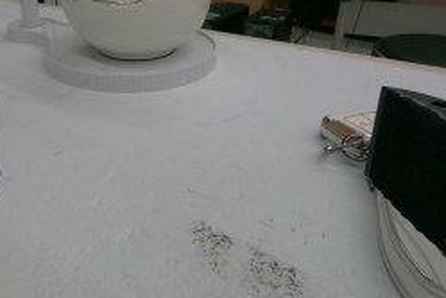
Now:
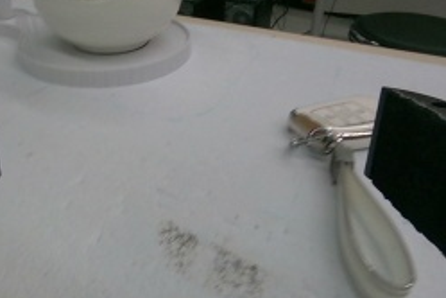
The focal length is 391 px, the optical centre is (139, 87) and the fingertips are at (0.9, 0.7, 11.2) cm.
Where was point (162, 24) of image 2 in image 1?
[188, 32]
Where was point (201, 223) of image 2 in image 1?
[235, 224]
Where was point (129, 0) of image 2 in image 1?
[158, 7]
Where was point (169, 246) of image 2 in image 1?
[202, 246]
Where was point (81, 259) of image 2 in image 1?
[113, 255]
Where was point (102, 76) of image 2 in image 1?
[130, 81]
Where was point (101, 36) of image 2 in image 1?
[128, 42]
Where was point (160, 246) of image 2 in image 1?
[193, 245]
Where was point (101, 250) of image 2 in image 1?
[133, 247]
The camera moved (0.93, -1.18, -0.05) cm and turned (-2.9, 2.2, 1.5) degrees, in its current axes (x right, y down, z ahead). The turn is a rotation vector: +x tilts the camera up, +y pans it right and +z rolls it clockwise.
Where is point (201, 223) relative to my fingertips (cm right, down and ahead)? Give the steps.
Match in image 1: (235, 224)
Lens distortion: small
Corrected for the turn = (235, 224) rotated by (2.9, -2.2, -1.5) degrees = (221, 199)
Shift in y = 199 - 223 = -24 px
Pixels from centre = 199 - 87 = 112 px
Depth = (focal length * move down - pixels from centre * move ahead) / shift = (391 * (-1.18) - 112 * (-0.05)) / (-24) = (-461.38 - (-5.6)) / (-24) = -455.78 / (-24) = 19.0 cm
Right of the camera = (x - centre x) * depth / focal length = (201 - 139) * 19.0 / 391 = 3.0 cm
Down from the camera = (y - centre y) * depth / focal length = (223 - 87) * 19.0 / 391 = 6.6 cm
From the fingertips = (right, down, depth) - fingertips = (3.0, 6.6, 19.0) - (0.9, 0.7, 11.2) = (2.1, 5.9, 7.8) cm
Between the fingers? no
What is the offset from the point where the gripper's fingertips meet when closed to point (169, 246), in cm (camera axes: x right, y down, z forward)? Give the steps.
Match in image 1: (202, 246)
Lens distortion: small
Corrected for the turn = (202, 246) rotated by (2.9, -2.2, -1.5) degrees = (189, 221)
Shift in y = 221 - 246 = -25 px
Pixels from centre = 221 - 87 = 134 px
Depth = (focal length * move down - pixels from centre * move ahead) / shift = (391 * (-1.18) - 134 * (-0.05)) / (-25) = (-461.38 - (-6.7)) / (-25) = -454.68 / (-25) = 18.2 cm
Right of the camera = (x - centre x) * depth / focal length = (169 - 139) * 18.2 / 391 = 1.4 cm
Down from the camera = (y - centre y) * depth / focal length = (246 - 87) * 18.2 / 391 = 7.4 cm
From the fingertips = (right, down, depth) - fingertips = (1.4, 7.4, 18.2) - (0.9, 0.7, 11.2) = (0.5, 6.7, 7.0) cm
Between the fingers? no
